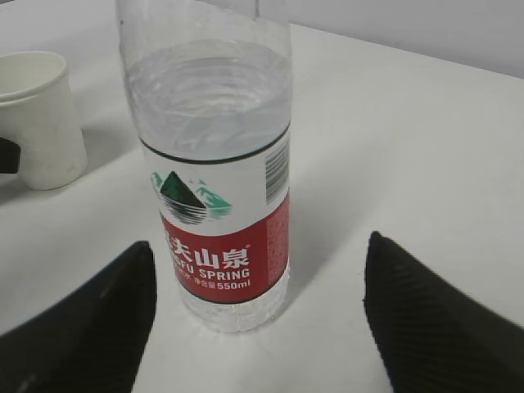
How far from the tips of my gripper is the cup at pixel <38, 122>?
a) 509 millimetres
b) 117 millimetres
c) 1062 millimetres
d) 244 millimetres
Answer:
d)
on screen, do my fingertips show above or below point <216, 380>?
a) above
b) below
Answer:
a)
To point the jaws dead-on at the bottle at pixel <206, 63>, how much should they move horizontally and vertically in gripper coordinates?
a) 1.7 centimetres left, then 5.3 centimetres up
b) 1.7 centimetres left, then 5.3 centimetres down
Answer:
a)
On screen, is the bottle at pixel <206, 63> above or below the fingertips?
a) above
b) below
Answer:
a)
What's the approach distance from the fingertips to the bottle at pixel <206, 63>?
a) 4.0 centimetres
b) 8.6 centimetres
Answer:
a)
